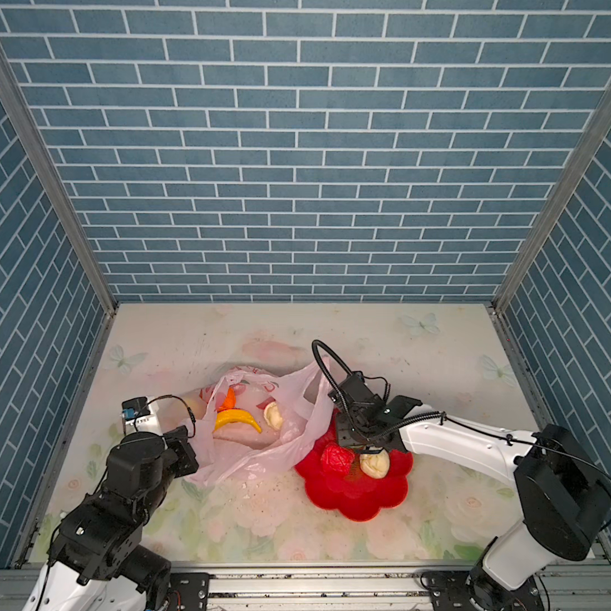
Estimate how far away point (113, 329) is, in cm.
117.7
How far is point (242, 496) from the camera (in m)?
0.874
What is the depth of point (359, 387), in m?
0.706
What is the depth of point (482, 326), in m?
1.208
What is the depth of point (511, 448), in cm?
50.0
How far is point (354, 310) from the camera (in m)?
1.230
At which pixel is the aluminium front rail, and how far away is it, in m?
(180, 595), 0.745 m
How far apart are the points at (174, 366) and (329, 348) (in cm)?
48.8
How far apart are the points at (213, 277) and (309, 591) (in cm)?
82.9
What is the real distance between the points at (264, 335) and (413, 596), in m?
0.700
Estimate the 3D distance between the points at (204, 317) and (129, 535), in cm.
76.9
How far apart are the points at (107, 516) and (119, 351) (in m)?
0.672
